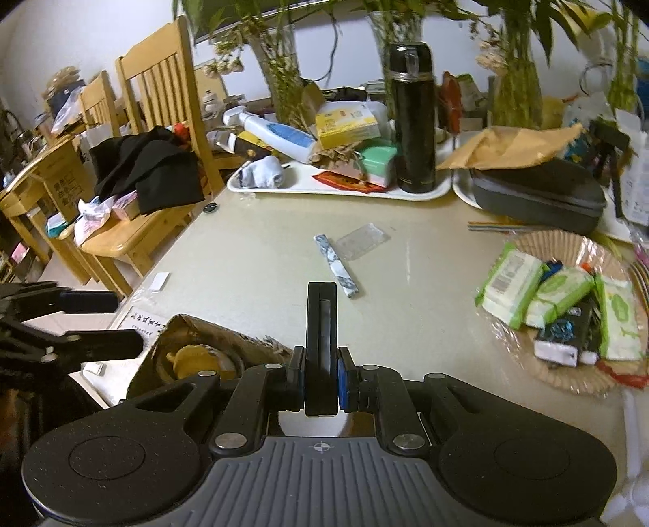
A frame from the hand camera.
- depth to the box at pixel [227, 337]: 267 mm
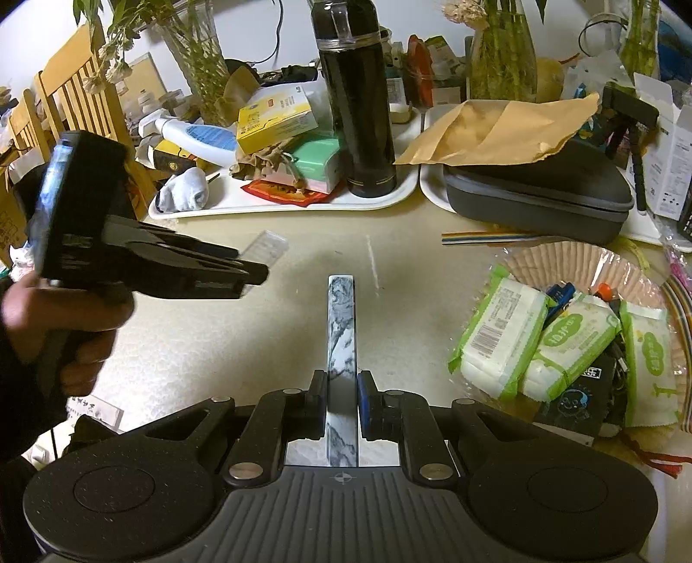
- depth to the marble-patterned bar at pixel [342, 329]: 166 mm
